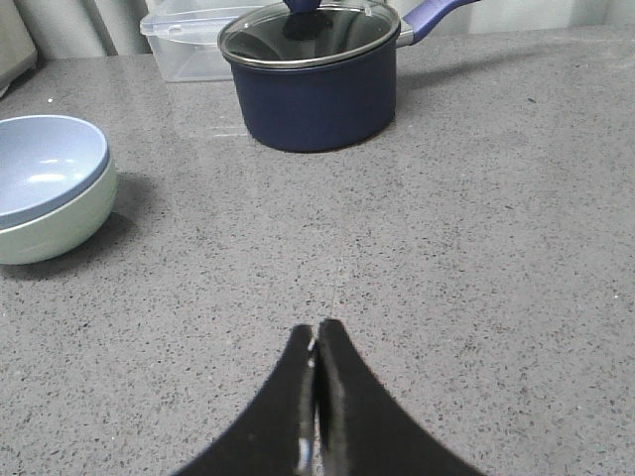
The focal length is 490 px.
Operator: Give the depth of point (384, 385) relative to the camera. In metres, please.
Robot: The camera is 0.271 m from point (384, 385).
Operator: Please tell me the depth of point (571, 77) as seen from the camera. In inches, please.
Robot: That's 20.1 in.
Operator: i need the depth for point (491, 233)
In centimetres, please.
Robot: Point (491, 233) sits about 35.1 cm away.
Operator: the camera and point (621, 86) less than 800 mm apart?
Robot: Yes
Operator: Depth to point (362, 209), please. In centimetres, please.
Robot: Depth: 38.8 cm.
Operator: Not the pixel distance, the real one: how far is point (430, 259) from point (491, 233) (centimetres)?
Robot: Around 5.1 cm, point to point.
